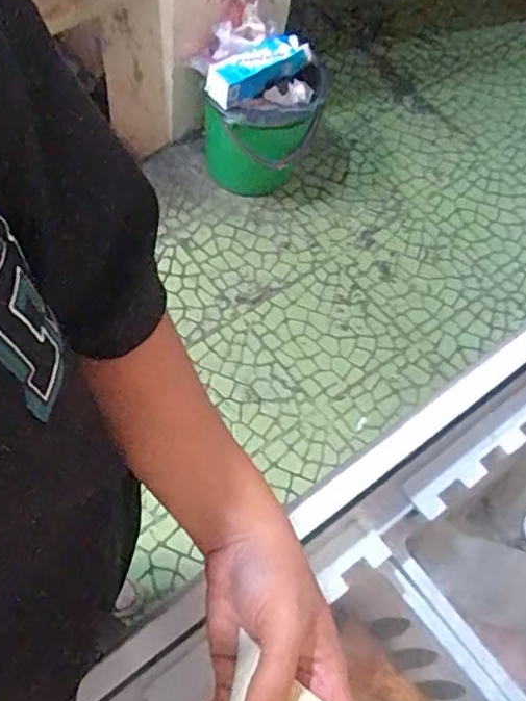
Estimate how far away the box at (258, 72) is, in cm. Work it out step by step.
Opposite edges: (207, 94), (308, 45)
Physical span ~ 26.0 cm
Span in pixels = sqrt((308 - 207)**2 + (94 - 45)**2) = 112 px
Focal length ~ 630 px
Distance = focal length * physical span / span in pixels = 630 * 26.0 / 112 = 146.2 cm
